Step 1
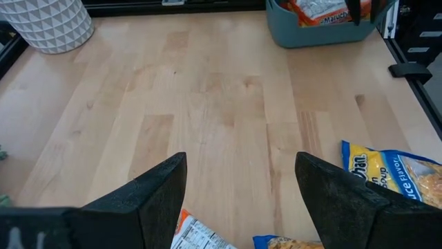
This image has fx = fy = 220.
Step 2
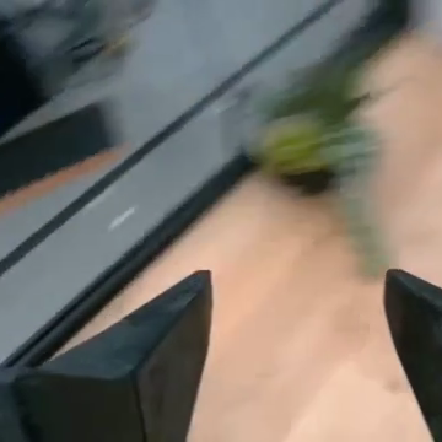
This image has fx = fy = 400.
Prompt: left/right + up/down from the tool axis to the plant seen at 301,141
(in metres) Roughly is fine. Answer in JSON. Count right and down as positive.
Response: {"right_m": 0.02, "down_m": 0.00}

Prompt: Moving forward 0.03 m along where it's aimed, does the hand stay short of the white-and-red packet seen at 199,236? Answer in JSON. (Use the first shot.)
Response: {"estimate": true}

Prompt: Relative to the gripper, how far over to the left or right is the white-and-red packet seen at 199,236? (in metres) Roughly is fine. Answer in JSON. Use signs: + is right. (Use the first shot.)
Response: {"right_m": -0.03}

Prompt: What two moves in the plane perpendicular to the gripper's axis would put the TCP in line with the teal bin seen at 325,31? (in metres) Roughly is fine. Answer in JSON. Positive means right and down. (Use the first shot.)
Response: {"right_m": 0.16, "down_m": -0.08}

